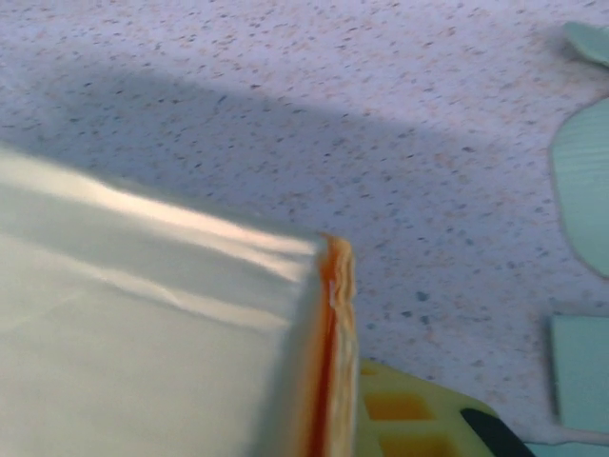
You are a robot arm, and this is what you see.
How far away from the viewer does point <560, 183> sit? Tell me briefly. Approximately 151 mm.
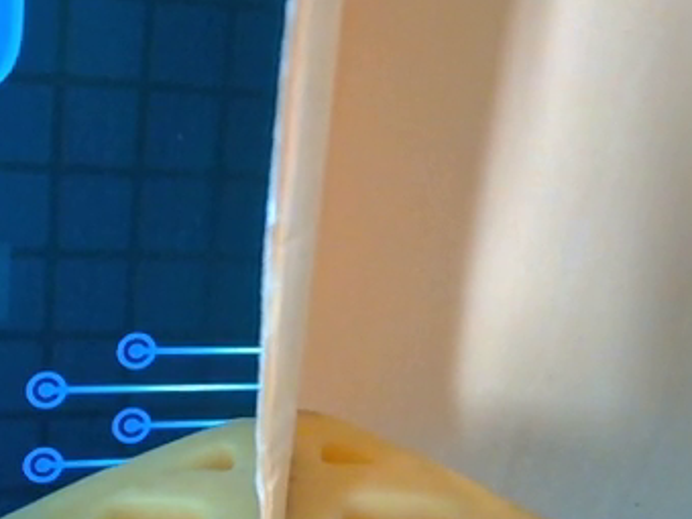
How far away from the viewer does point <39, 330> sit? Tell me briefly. Approximately 341 mm.
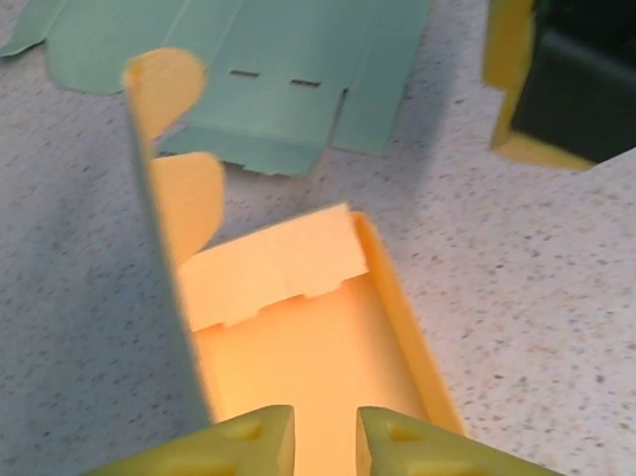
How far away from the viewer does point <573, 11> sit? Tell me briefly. Approximately 151 mm.
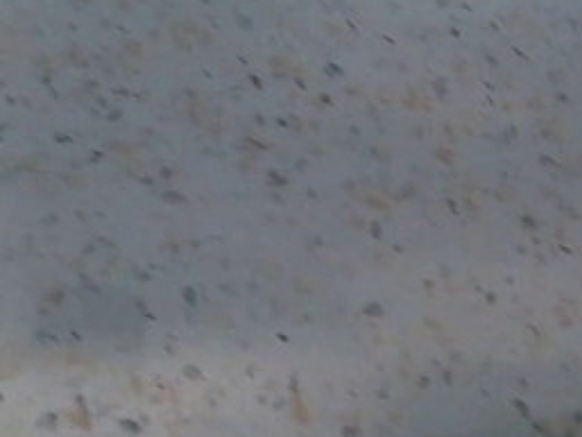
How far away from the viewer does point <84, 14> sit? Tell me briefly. Approximately 172 mm.
